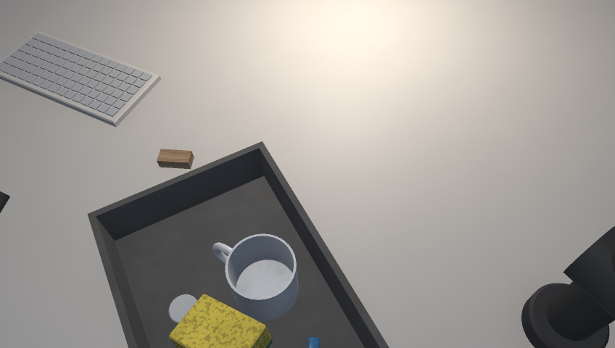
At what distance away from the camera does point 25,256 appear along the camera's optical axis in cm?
70.1

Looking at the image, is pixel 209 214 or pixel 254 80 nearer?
pixel 209 214

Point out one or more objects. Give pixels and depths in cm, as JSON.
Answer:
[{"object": "mug", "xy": [261, 275], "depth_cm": 66.9}, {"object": "keyboard", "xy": [77, 77], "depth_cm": 88.8}, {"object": "block", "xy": [175, 159], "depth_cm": 77.4}]

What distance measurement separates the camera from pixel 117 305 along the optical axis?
578 mm

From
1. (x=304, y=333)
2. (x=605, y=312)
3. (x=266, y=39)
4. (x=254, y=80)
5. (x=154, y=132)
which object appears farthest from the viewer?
(x=266, y=39)

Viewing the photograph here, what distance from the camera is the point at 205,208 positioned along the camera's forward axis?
0.74 meters

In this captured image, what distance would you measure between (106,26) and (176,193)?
502 millimetres

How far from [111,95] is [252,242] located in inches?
16.76

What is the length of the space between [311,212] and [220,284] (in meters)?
0.17

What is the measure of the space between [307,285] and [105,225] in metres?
0.29

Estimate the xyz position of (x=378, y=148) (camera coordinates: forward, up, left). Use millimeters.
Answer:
(799, 41, -118)

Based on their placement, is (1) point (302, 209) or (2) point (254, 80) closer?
(1) point (302, 209)

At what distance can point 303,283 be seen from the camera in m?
0.66

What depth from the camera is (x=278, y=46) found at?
3.117 ft

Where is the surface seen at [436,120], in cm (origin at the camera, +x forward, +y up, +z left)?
(83.2, 9.2, -22.3)

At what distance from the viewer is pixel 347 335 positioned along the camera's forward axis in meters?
0.62

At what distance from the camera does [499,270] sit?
0.67 m

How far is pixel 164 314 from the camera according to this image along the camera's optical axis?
0.64m
